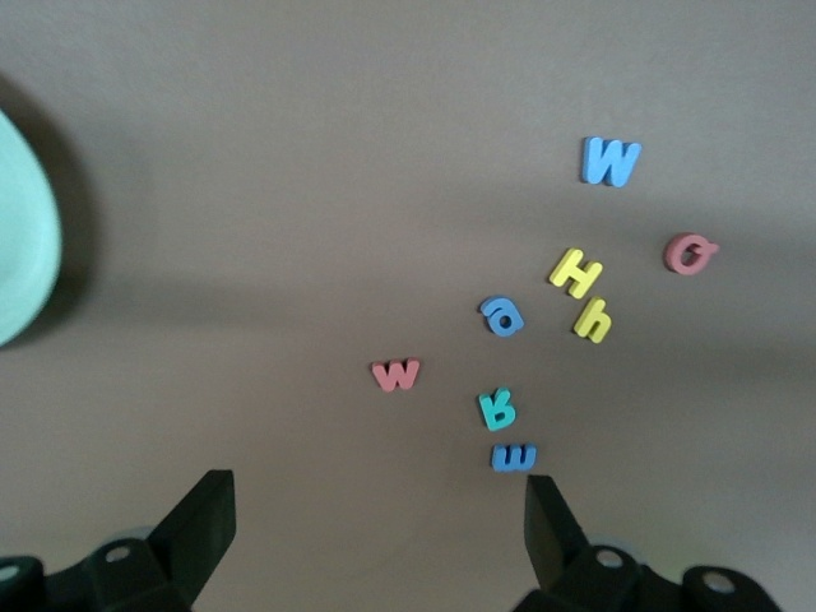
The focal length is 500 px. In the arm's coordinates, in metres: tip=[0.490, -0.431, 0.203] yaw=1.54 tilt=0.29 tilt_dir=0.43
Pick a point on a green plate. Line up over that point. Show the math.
Green plate: pixel (29, 217)
Spot straight below the gripper: (358, 297)
Gap right in the image ≈ -0.201 m
Gap up in the image ≈ 0.070 m
Image right, in the arm's axes = (cos(yaw), sin(yaw)) = (cos(1.54), sin(1.54)) = (0.031, 1.000)
Image up, in the arm's axes = (-sin(yaw), cos(yaw)) = (-1.000, 0.031)
Move = gap right × image right + gap up × image up = -0.201 × (0.031, 1.000) + 0.070 × (-1.000, 0.031) = (-0.076, -0.199) m
Target = tip + move = (0.490, -0.431) + (-0.076, -0.199) = (0.414, -0.630) m
Distance to move = √((-0.076)² + (-0.199)²) = 0.213 m
Lined up before moving (within 0.02 m)? 0.213 ≥ 0.02, so no
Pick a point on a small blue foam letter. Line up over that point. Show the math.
Small blue foam letter: pixel (610, 160)
Spot straight below the gripper: (358, 297)
Gap right in the image ≈ 0.182 m
Gap up in the image ≈ 0.093 m
Image right, in the arm's axes = (cos(yaw), sin(yaw)) = (cos(1.54), sin(1.54)) = (0.031, 1.000)
Image up, in the arm's axes = (-sin(yaw), cos(yaw)) = (-1.000, 0.031)
Move = gap right × image right + gap up × image up = 0.182 × (0.031, 1.000) + 0.093 × (-1.000, 0.031) = (-0.087, 0.185) m
Target = tip + move = (0.490, -0.431) + (-0.087, 0.185) = (0.403, -0.246) m
Distance to move = √((-0.087)² + 0.185²) = 0.204 m
Lined up before moving (within 0.02 m)? 0.204 ≥ 0.02, so no
